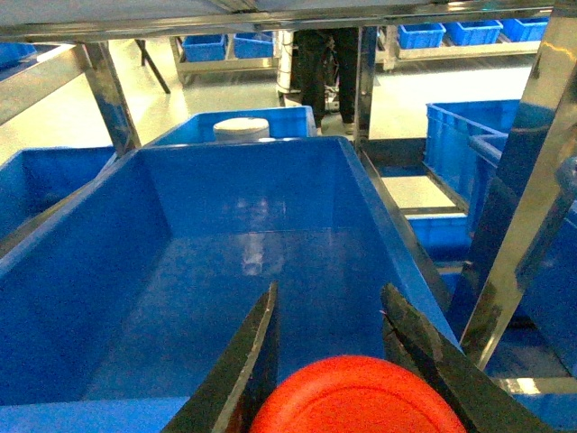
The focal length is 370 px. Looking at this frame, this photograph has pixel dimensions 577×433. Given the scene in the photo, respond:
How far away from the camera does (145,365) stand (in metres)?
0.429

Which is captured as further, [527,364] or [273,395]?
[527,364]

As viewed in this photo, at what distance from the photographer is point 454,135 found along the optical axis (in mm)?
805

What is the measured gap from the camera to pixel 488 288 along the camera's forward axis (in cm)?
30.5

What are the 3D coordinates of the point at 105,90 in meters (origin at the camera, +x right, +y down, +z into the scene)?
(-0.473, -0.333, 0.902)

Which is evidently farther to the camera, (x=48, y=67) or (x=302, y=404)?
(x=48, y=67)

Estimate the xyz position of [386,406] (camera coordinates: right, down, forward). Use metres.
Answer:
(0.016, 0.032, 0.063)

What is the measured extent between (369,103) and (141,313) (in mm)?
729

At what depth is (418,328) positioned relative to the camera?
0.251 feet

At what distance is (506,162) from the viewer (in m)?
0.257

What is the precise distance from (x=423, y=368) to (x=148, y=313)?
19.67 inches

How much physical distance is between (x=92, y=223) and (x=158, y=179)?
0.196m

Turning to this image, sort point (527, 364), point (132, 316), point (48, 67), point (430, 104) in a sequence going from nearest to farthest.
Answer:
point (527, 364)
point (132, 316)
point (48, 67)
point (430, 104)

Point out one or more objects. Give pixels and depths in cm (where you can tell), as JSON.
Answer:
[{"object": "red button", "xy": [356, 397], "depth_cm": 6.3}, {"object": "blue crate", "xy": [82, 262]}]

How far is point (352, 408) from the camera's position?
62 mm

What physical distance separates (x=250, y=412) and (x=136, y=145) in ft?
3.430

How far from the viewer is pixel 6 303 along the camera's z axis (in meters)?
0.304

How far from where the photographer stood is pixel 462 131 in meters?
0.766
